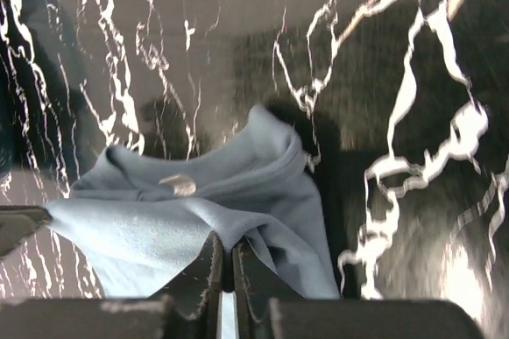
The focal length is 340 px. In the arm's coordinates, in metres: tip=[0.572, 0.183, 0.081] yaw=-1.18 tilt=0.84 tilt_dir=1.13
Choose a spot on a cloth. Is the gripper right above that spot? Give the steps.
Cloth: pixel (139, 238)
Where the gripper would land: (288, 206)
Gap right in the picture ≈ -0.085 m
Gap up in the picture ≈ -0.029 m
Picture right, in the arm's axes = (cos(yaw), sin(yaw)) = (cos(-1.18), sin(-1.18)) = (0.381, -0.925)
Picture up, in the arm's axes = (-sin(yaw), cos(yaw)) = (0.925, 0.381)
Move = gap right * picture right + gap up * picture up = -0.085 * (0.381, -0.925) + (-0.029) * (0.925, 0.381) = (-0.059, 0.068) m
New position = tip + move = (0.572, 0.183) + (-0.059, 0.068) = (0.513, 0.251) m
Distance to move = sqrt((-0.059)^2 + 0.068^2) = 0.090 m
Lined up (within 0.02 m)? 0.090 >= 0.02, so no
